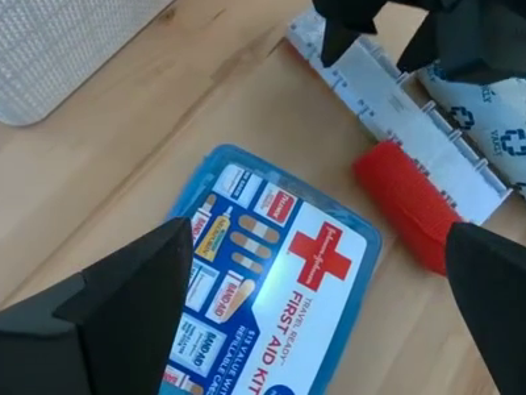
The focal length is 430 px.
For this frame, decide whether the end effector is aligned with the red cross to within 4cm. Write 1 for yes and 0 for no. 0
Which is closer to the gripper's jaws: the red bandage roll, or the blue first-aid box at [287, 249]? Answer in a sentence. It's the blue first-aid box that's closer.
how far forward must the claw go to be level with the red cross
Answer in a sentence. That'd be 14.6cm.
